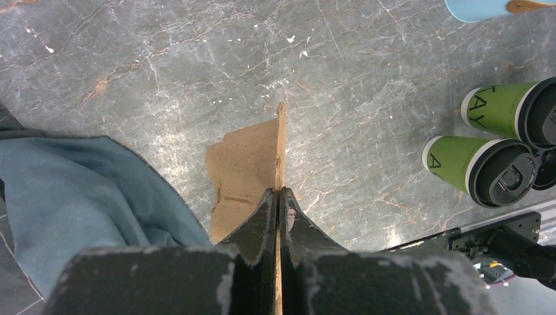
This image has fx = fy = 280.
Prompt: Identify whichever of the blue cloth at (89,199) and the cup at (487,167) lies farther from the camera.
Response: cup

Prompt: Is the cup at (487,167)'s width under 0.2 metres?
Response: yes

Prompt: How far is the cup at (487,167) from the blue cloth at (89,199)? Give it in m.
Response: 0.433

